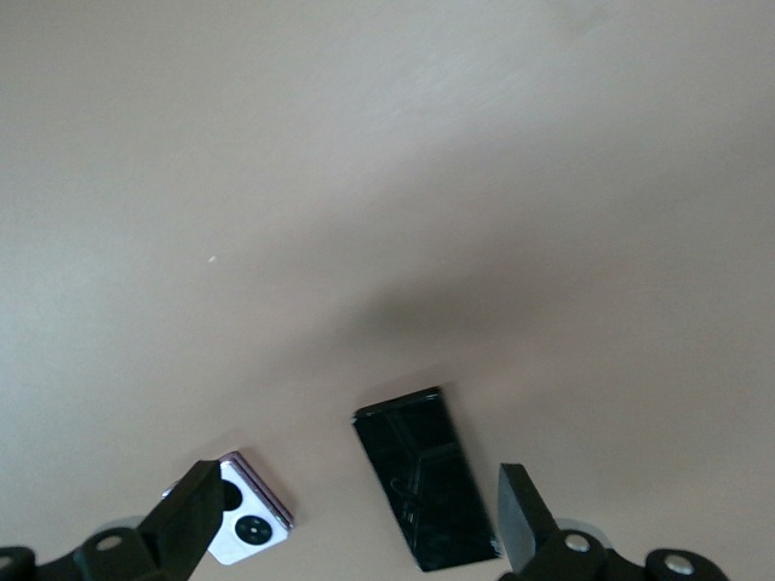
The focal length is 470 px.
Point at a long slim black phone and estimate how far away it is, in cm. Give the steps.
Pixel: (426, 478)
Opposite edges: (388, 498), (468, 468)
Span in the image = sqrt((468 - 388)^2 + (498 - 468)^2) = 85 px
Real span: about 6.8 cm
Distance from the camera = focal length * real span / span in the image = 470 * 6.8 / 85 = 37.6 cm
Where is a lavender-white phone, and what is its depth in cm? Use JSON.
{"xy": [247, 524], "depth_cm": 38.0}
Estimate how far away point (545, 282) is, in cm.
31.0
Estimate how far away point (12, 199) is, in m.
0.320
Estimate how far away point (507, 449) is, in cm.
35.4
